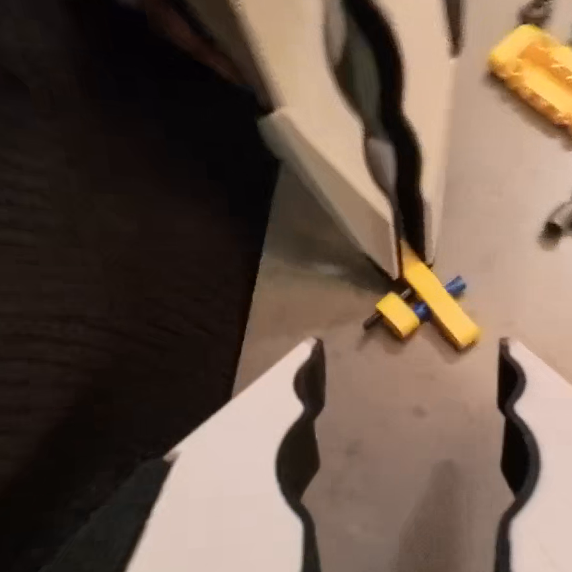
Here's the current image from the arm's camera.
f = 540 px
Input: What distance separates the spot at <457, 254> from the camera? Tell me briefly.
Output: The spot at <457, 254> sits 0.196 m from the camera.
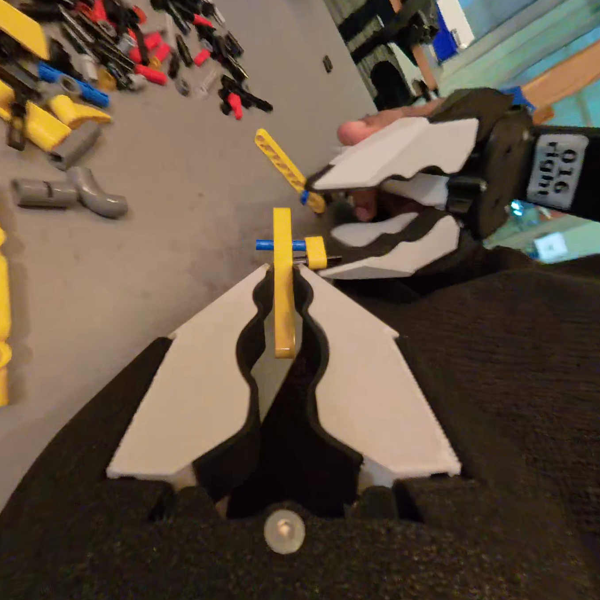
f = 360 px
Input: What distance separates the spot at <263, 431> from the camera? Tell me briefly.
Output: The spot at <263, 431> sits 0.161 m from the camera.
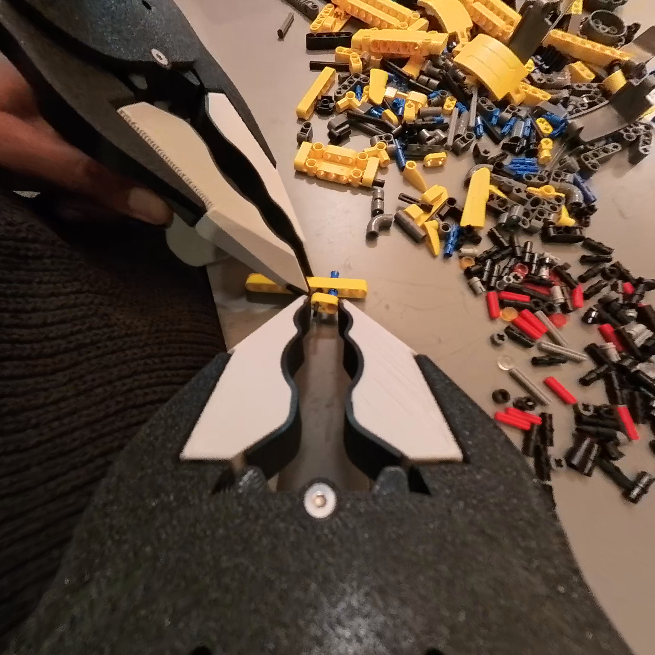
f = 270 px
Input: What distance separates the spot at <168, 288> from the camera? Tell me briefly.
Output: The spot at <168, 288> sits 0.150 m from the camera.
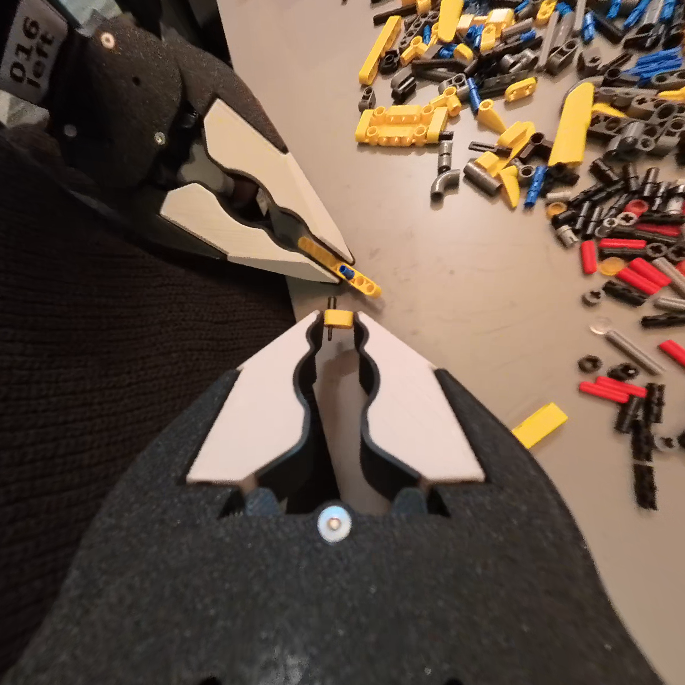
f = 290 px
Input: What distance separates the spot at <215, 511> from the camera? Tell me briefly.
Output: The spot at <215, 511> sits 0.057 m from the camera.
